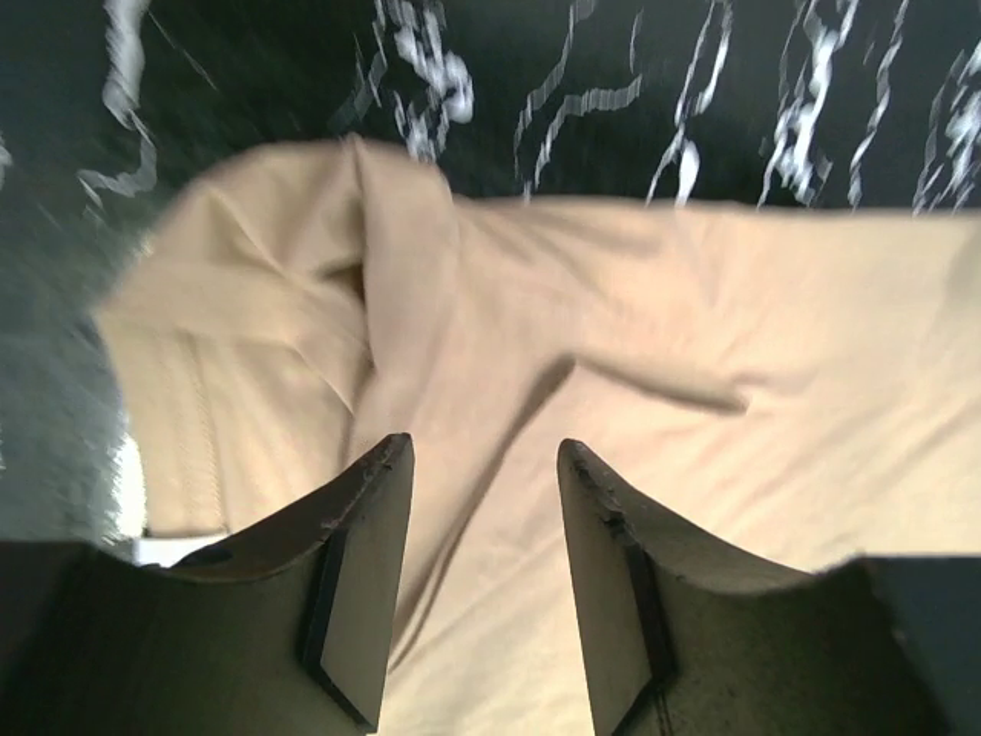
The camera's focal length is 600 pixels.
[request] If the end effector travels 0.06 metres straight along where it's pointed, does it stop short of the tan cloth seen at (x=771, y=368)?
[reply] yes
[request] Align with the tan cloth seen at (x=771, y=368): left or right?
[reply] right
